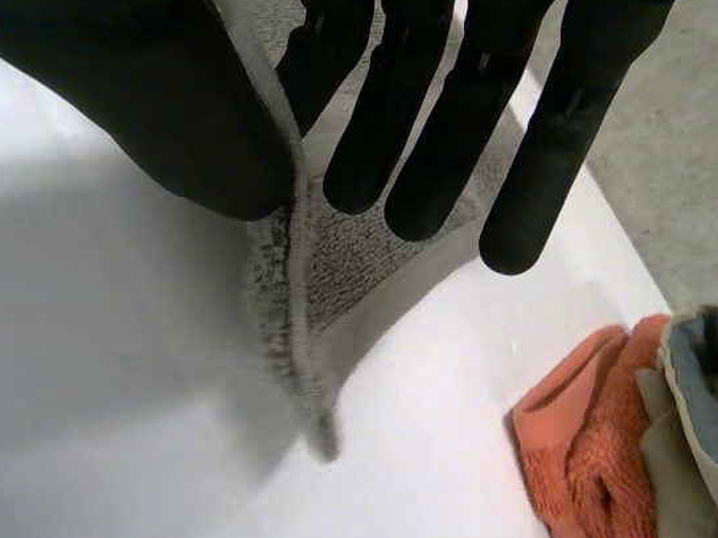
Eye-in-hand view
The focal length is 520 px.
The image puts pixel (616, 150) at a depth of 54.8 centimetres.
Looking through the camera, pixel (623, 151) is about 54.5 centimetres away.
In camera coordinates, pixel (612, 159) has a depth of 55.4 centimetres.
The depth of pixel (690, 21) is 48.3 centimetres.
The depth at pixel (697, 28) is 48.1 centimetres.
